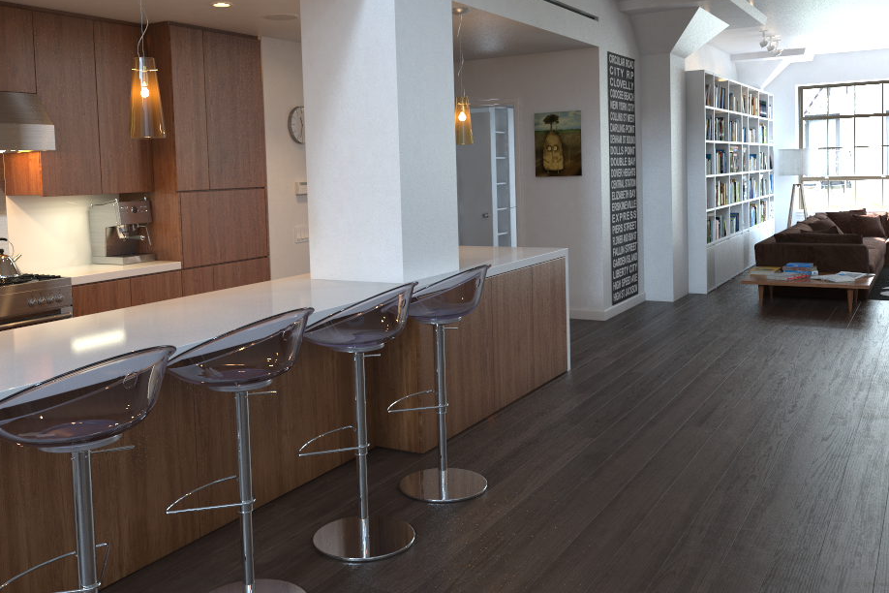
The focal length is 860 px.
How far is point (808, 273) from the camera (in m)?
8.684
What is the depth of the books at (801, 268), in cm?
870.5
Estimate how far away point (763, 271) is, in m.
8.794
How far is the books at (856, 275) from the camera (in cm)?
838.9
